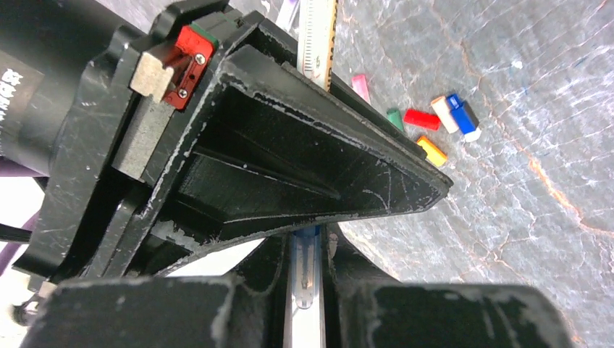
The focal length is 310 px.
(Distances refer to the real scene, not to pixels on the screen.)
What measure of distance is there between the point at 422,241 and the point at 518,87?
0.714ft

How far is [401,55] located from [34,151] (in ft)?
0.819

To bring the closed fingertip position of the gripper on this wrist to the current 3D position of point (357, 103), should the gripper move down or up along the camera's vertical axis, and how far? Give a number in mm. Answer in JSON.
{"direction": "up", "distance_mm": 45}

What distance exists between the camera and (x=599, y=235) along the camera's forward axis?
0.255 m

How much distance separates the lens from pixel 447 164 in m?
0.299

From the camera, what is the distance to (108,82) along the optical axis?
2.59 inches

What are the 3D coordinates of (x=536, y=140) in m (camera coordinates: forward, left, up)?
(0.239, -0.173, 0.027)

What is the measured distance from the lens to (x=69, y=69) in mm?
80

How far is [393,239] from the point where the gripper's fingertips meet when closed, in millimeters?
299

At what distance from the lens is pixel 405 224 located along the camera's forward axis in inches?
15.17

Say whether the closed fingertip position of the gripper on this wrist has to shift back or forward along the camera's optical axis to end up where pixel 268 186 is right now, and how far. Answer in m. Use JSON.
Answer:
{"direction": "back", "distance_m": 0.047}

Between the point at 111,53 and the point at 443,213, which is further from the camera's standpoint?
the point at 443,213

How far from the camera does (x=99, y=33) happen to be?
8.5cm

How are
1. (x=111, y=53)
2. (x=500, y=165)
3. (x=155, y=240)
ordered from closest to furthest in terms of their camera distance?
(x=111, y=53)
(x=155, y=240)
(x=500, y=165)

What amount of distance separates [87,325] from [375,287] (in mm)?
30

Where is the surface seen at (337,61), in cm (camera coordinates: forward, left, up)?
(30.0, -2.5, 10.8)

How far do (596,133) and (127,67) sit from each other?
27.8cm

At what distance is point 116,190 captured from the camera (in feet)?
0.314

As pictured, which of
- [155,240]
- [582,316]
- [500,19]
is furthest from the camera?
[582,316]

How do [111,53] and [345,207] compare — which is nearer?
[111,53]

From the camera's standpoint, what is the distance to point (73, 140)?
0.073 m

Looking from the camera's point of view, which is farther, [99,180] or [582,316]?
[582,316]

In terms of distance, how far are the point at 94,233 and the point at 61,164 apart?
0.108 ft

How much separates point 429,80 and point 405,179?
0.627ft

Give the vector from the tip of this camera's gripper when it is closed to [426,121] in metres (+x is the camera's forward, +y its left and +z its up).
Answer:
(0.127, -0.103, 0.066)

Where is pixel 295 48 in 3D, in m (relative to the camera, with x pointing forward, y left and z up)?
(0.108, 0.006, 0.044)

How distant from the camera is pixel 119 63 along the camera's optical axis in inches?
2.52
